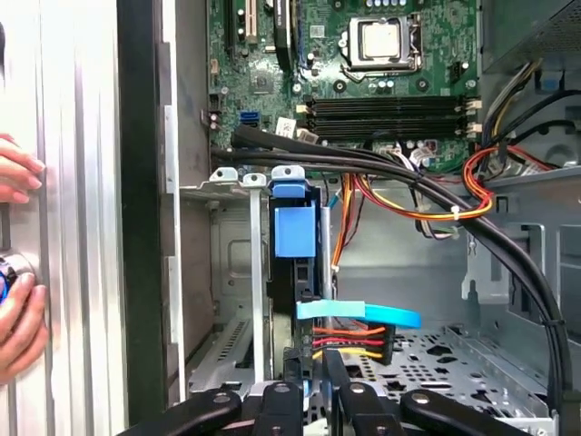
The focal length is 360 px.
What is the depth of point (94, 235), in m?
0.351
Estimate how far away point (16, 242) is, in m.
0.354
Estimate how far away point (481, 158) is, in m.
0.307
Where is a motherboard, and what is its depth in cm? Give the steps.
Pixel: (376, 74)
Opposite edges: (210, 86), (477, 86)
Apparent size = 477 - 210 = 267 px
Real size ≈ 24.3 cm
Distance = focal length * real size / apparent size = 360 * 24.3 / 267 = 32.8 cm
